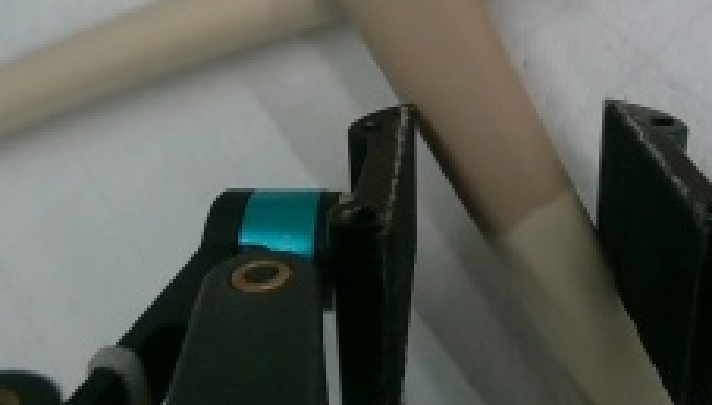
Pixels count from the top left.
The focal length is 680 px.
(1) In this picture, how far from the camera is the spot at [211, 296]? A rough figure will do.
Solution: From the lens, the spot at [211, 296] is about 7 centimetres away.
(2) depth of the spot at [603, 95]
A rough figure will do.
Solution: In camera coordinates, the spot at [603, 95] has a depth of 12 centimetres.
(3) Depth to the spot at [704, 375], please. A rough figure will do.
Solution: The spot at [704, 375] sits 7 centimetres from the camera.
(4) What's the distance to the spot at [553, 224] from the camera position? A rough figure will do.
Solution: The spot at [553, 224] appears at a camera distance of 9 centimetres.
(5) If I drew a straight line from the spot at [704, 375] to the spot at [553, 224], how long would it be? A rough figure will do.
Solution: The direct distance between the spot at [704, 375] and the spot at [553, 224] works out to 3 centimetres.
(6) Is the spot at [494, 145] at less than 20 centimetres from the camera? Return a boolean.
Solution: True
